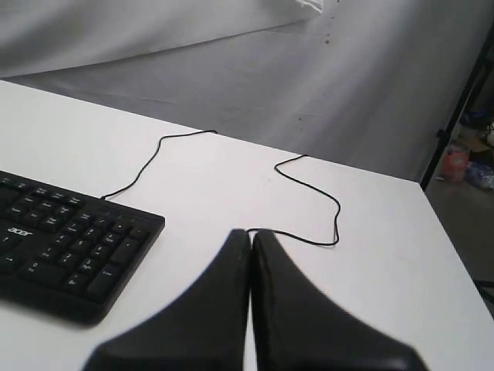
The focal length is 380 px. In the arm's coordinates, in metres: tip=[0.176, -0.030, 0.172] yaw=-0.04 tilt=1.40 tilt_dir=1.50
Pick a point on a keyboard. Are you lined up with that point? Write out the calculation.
Keyboard: at (72, 246)
Going straight down, the gripper lands: below the picture
Offset right in the picture: about -0.126 m
Offset up in the picture: about 0.180 m
Picture right, in the arm's axes = (cos(yaw), sin(yaw)) = (cos(-0.04), sin(-0.04)) = (0.999, -0.040)
Picture up, in the arm's axes = (-sin(yaw), cos(yaw)) = (0.040, 0.999)
Move = offset right * picture right + offset up * picture up = -0.126 * (0.999, -0.040) + 0.180 * (0.040, 0.999) = (-0.119, 0.185) m
New position = tip + move = (0.176, -0.030) + (-0.119, 0.185) = (0.057, 0.155) m
Length of the move = sqrt((-0.119)^2 + 0.185^2) = 0.220 m
Lined up (within 0.02 m)? 0.220 >= 0.02, so no
